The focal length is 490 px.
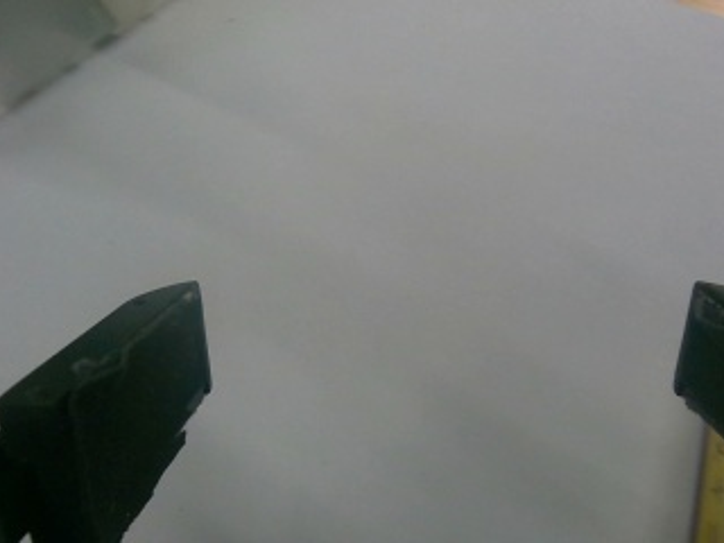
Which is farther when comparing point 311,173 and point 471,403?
point 311,173

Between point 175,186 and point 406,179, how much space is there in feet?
0.33

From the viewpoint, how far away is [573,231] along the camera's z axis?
18.7cm

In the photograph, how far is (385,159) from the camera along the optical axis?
0.713 feet

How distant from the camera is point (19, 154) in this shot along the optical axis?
0.783ft

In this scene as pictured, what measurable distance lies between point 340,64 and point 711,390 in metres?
0.23

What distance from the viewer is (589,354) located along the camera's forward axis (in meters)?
0.16

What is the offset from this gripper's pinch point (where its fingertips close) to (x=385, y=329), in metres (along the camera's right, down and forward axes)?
(-0.008, 0.014, 0.067)

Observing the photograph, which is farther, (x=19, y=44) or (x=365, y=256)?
(x=19, y=44)

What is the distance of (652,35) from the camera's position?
0.24 metres

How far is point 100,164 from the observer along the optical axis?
0.761 feet

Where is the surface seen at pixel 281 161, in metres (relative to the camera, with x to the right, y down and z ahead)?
(-0.035, -0.049, 0.223)

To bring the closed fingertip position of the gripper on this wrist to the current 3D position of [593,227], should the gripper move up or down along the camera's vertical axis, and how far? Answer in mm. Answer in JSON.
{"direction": "up", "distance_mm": 24}

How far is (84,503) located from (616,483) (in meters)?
0.14

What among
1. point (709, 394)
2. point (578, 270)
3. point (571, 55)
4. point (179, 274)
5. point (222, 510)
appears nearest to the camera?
point (709, 394)

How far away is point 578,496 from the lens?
14.3cm

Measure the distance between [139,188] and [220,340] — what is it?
86 millimetres

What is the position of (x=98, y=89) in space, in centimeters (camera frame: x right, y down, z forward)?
(-13.2, -9.2, 25.6)

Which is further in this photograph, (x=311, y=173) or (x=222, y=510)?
(x=311, y=173)

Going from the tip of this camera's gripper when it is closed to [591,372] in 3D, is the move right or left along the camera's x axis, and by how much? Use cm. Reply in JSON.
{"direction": "right", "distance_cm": 6.0}

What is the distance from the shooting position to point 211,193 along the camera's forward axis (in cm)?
21.8

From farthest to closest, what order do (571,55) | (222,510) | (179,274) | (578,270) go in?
1. (571,55)
2. (179,274)
3. (578,270)
4. (222,510)

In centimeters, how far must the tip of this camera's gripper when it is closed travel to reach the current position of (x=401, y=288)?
7.4

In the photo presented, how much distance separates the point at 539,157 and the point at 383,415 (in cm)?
12.7

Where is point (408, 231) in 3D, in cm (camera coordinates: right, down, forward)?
(1.9, -1.6, 19.8)

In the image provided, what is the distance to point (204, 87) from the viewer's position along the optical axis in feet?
0.82

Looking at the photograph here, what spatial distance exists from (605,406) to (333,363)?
0.09 m
